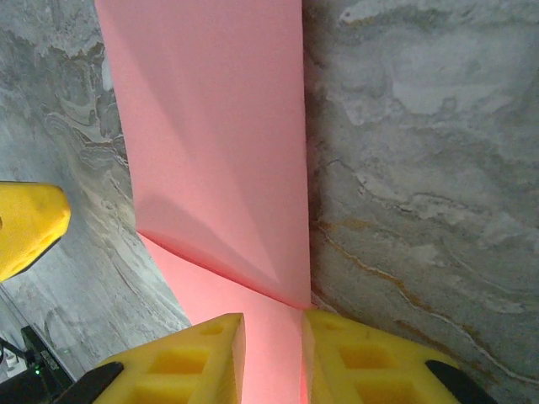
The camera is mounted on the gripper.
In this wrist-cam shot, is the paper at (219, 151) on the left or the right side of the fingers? left
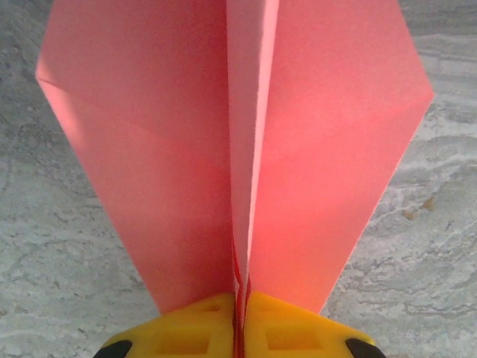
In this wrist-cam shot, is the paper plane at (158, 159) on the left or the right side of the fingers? left
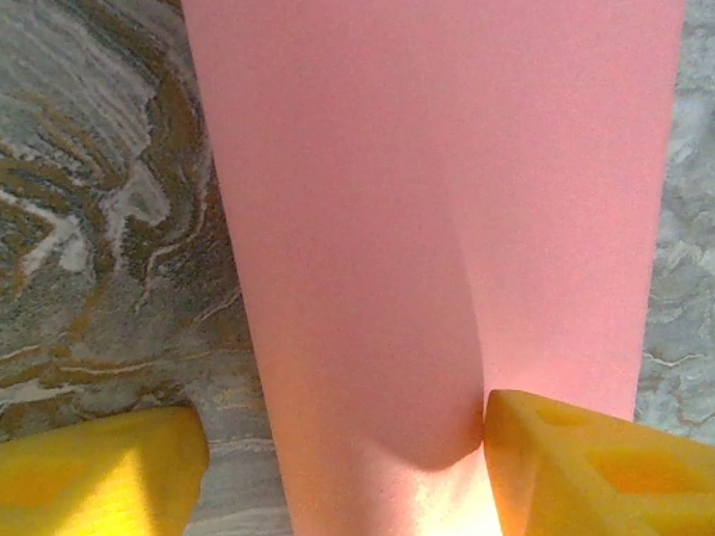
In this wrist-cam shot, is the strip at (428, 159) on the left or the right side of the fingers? right
